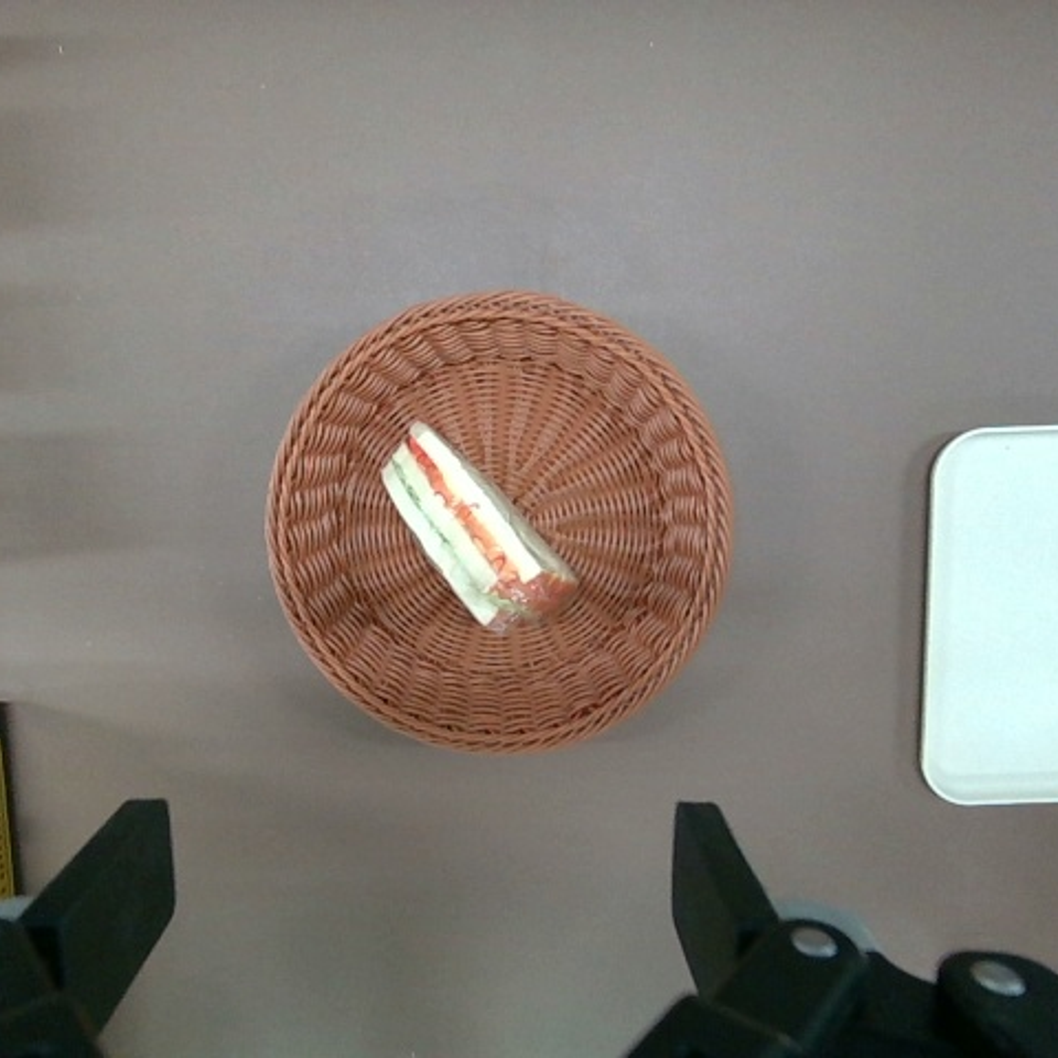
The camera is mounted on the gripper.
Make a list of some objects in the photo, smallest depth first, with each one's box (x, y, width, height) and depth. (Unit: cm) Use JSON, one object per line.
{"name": "plastic packaged bread", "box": [381, 423, 196, 207], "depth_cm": 47.1}
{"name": "brown wicker basket", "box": [267, 291, 465, 461], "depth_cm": 56.6}

